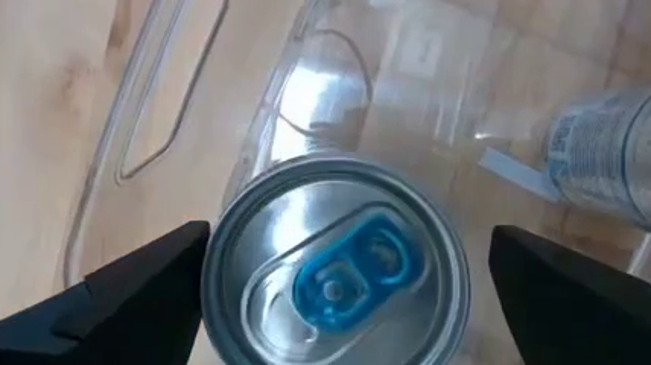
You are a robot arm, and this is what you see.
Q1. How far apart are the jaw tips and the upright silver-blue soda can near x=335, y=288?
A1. About 1.5 cm straight-line.

